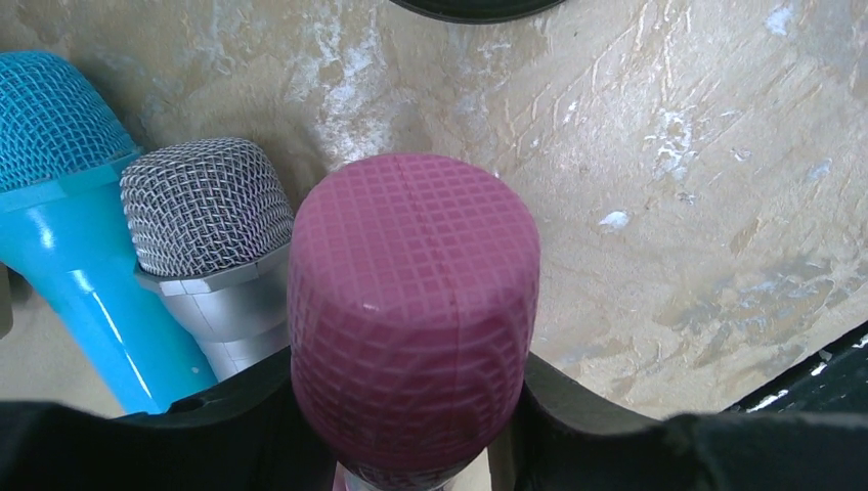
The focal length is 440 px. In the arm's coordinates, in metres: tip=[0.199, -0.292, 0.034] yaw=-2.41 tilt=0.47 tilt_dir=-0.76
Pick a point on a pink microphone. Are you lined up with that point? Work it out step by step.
Pink microphone: at (409, 308)
Spot straight below the gripper: (417, 321)
Gap right in the image ≈ 0.004 m
Gap up in the image ≈ 0.041 m
Image right, in the arm's axes = (cos(yaw), sin(yaw)) = (cos(-2.41), sin(-2.41)) = (-0.744, -0.668)
Image up, in the arm's axes = (-sin(yaw), cos(yaw)) = (0.668, -0.744)
Move = gap right × image right + gap up × image up = 0.004 × (-0.744, -0.668) + 0.041 × (0.668, -0.744) = (0.024, -0.033) m
Target = tip + move = (0.199, -0.292) + (0.024, -0.033) = (0.223, -0.325) m
Length of the move = √(0.024² + (-0.033)²) = 0.041 m
Lined up (within 0.02 m)? 0.041 ≥ 0.02, so no
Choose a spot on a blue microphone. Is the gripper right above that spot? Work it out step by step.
Blue microphone: at (62, 205)
Spot straight below the gripper: (417, 321)
Gap right in the image ≈ -0.092 m
Gap up in the image ≈ 0.044 m
Image right, in the arm's axes = (cos(yaw), sin(yaw)) = (cos(-2.41), sin(-2.41)) = (-0.744, -0.668)
Image up, in the arm's axes = (-sin(yaw), cos(yaw)) = (0.668, -0.744)
Move = gap right × image right + gap up × image up = -0.092 × (-0.744, -0.668) + 0.044 × (0.668, -0.744) = (0.098, 0.029) m
Target = tip + move = (0.199, -0.292) + (0.098, 0.029) = (0.297, -0.263) m
Length of the move = √(0.098² + 0.029²) = 0.102 m
Lined up (within 0.02 m)? 0.102 ≥ 0.02, so no
